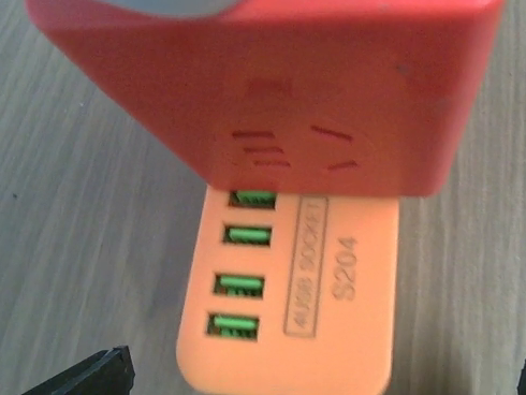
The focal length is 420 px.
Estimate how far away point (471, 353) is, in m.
0.115
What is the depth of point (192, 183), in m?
0.144
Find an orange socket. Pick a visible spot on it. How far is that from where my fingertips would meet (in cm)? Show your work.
Where the fingertips would meet: pixel (323, 374), depth ≈ 9.5 cm
Orange socket: pixel (287, 320), depth ≈ 9.4 cm
Forward = object depth − fingertip depth = 9.4 − 9.5 = -0.1 cm
Right of the fingertips ≈ -0.8 cm
Down from the fingertips ≈ -1.3 cm
Total distance = √(forward² + right² + down²) = √((-0.1)² + (-0.8)² + (-1.3)²) = 1.5 cm
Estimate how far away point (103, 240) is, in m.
0.142
